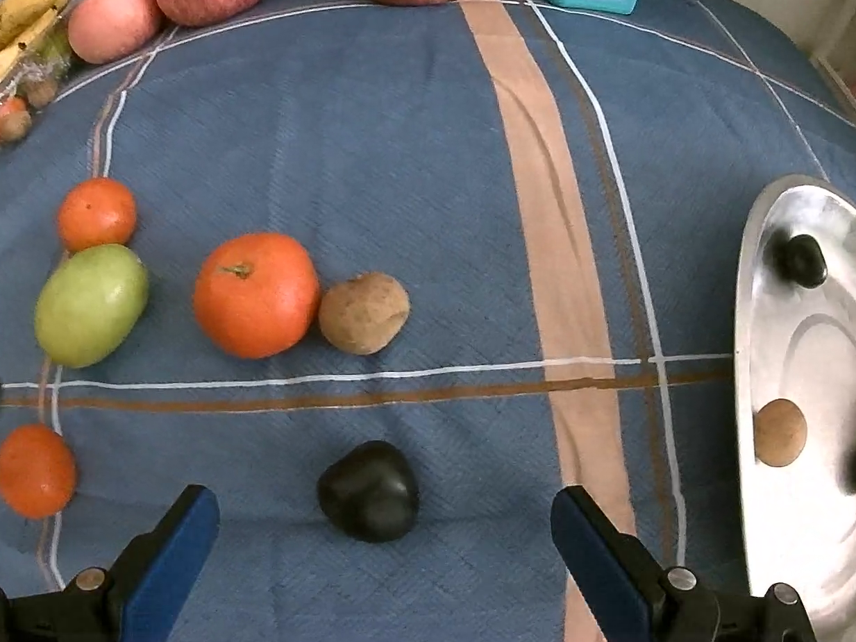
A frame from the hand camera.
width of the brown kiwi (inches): 1.1
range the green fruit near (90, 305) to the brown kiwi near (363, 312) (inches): 3.7
